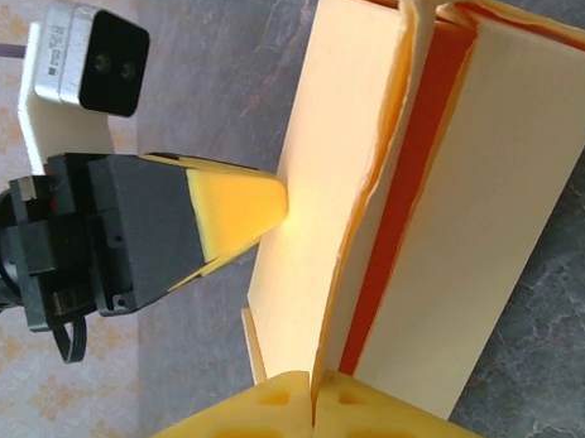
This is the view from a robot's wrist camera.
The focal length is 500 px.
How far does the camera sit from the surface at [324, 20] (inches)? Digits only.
6.4
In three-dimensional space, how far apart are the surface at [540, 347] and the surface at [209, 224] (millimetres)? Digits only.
116
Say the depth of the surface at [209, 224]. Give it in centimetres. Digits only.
18.0
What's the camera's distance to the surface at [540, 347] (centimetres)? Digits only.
14.3
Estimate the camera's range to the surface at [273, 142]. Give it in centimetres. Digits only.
29.9
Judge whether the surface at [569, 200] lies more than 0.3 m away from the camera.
No
